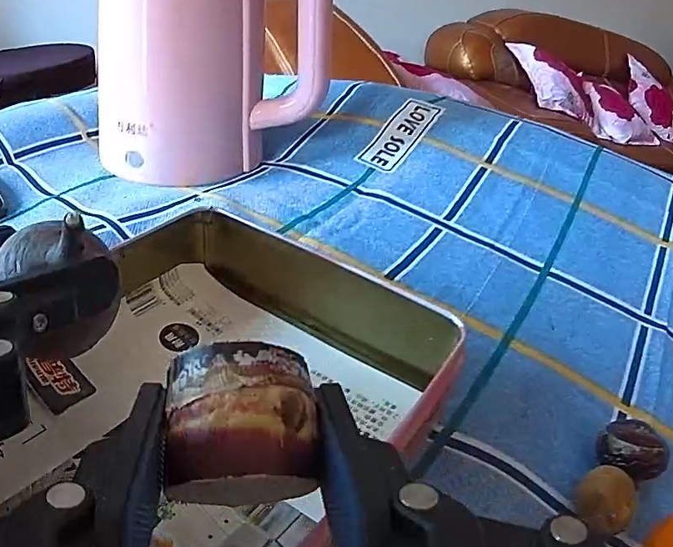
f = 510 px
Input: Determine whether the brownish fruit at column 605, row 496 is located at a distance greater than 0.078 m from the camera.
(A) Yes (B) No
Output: (A)
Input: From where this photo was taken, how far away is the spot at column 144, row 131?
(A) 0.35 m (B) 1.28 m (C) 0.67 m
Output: (A)
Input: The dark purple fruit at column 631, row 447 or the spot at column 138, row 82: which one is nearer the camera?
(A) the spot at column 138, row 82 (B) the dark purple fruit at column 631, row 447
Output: (B)
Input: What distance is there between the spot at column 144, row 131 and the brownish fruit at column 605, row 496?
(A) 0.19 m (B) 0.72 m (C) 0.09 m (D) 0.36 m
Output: (D)
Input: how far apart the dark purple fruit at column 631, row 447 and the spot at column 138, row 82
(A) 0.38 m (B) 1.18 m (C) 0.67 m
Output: (A)
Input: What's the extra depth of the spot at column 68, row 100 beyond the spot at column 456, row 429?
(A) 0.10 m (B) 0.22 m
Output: (B)
